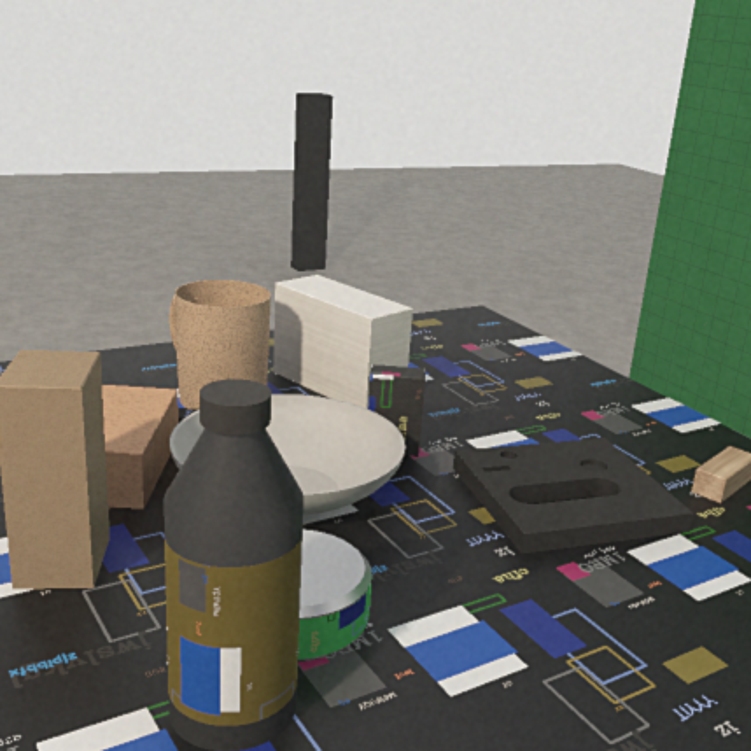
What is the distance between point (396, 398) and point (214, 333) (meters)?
0.156 m

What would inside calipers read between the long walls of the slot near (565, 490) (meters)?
0.027 m

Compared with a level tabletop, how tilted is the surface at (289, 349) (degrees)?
90°

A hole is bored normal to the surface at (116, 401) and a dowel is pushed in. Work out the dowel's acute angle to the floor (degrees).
90°

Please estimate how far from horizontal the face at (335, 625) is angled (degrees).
90°

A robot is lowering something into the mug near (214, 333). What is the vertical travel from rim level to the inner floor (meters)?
0.090 m

